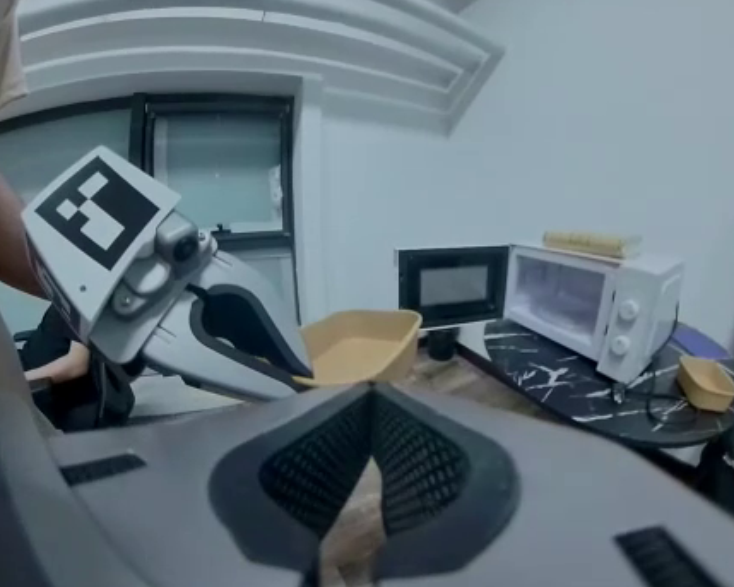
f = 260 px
farther target (point (x=255, y=160), point (x=301, y=317))	Point (x=301, y=317)
distance to point (x=293, y=187) minus distance to point (x=594, y=204)	0.6 m
camera depth of point (x=414, y=182)	1.5 m
viewer distance to point (x=493, y=154)	1.2 m
